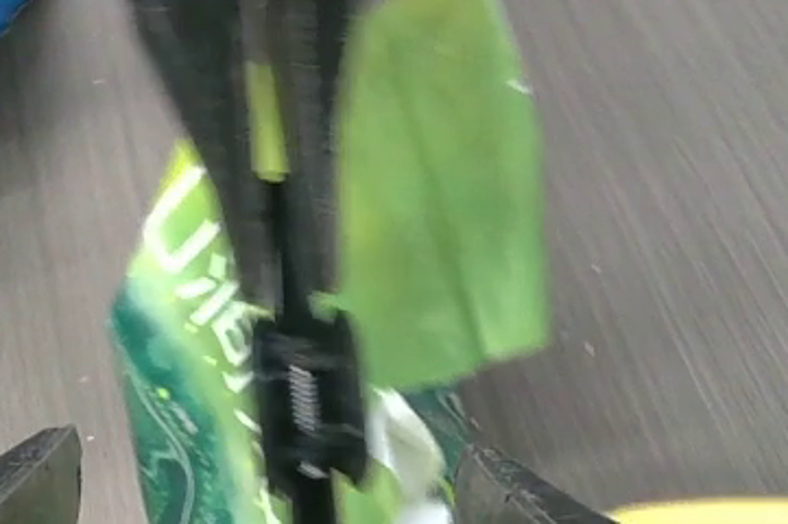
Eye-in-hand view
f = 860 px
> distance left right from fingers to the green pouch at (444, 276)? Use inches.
My estimate is 2.1 inches right.
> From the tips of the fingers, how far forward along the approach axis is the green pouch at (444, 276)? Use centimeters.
11.1 centimeters or so.
